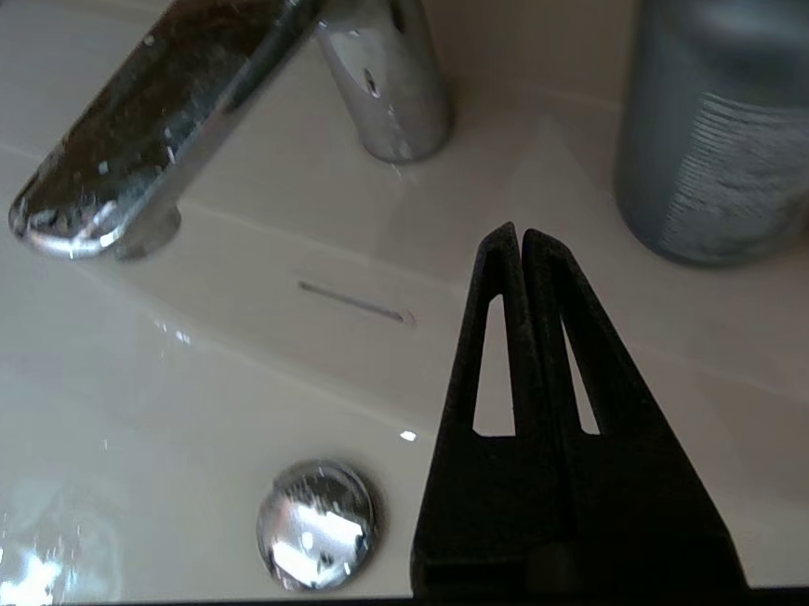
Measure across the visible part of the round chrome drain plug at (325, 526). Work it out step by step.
Physical size ~ 6.5 cm
Edge pixels: (258, 526), (376, 526)
Apparent size = 376 - 258 = 118 px
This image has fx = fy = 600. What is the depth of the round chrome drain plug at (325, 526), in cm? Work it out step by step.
Distance = focal length * physical size / apparent size = 600 * 6.5 / 118 = 33.1 cm
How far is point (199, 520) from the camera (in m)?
0.340
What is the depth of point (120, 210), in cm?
14.9
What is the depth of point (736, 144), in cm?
16.9
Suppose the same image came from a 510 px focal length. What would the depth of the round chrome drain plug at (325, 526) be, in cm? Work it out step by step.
Distance = focal length * physical size / apparent size = 510 * 6.5 / 118 = 28.1 cm
